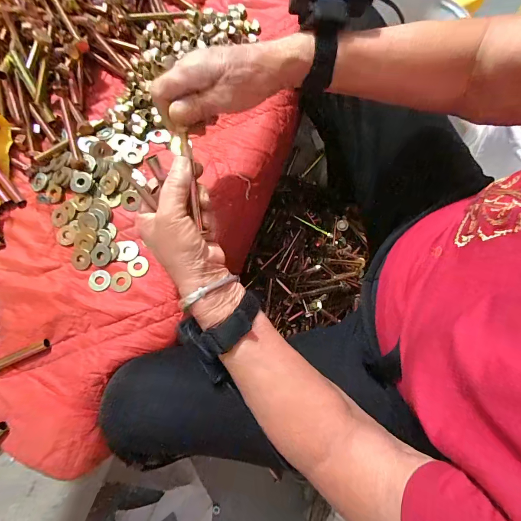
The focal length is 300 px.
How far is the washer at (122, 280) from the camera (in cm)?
35.2
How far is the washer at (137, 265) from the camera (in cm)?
35.6
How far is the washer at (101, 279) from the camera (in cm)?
35.1
